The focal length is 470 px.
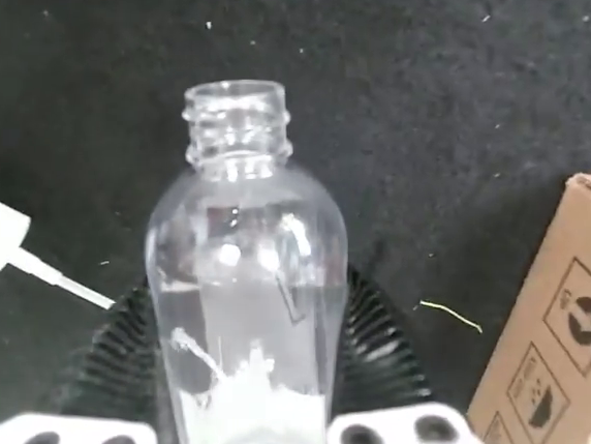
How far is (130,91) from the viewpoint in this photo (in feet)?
0.413

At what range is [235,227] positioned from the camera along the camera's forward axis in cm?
10.1

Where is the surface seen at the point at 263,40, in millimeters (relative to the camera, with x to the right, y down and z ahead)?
(-8, -47, 121)

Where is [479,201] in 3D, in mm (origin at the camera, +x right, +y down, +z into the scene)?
(55, -6, 145)

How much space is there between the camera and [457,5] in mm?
119

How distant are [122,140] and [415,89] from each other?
0.272 feet

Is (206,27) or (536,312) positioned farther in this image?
(536,312)

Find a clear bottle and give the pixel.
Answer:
(246, 284)

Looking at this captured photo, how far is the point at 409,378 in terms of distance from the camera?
0.297 ft

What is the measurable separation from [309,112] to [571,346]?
9.7 cm

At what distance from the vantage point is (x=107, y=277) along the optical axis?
153 millimetres

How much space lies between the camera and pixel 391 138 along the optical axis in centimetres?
13.4

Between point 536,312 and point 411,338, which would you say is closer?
point 411,338

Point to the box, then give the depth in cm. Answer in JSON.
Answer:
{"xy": [561, 325], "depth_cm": 13.9}

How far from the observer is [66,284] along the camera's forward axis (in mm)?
154

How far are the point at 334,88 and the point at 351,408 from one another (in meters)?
0.081

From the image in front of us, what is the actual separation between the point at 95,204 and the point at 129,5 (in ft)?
0.191

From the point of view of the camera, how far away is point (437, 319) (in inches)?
6.50

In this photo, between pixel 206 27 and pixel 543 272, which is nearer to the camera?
pixel 206 27
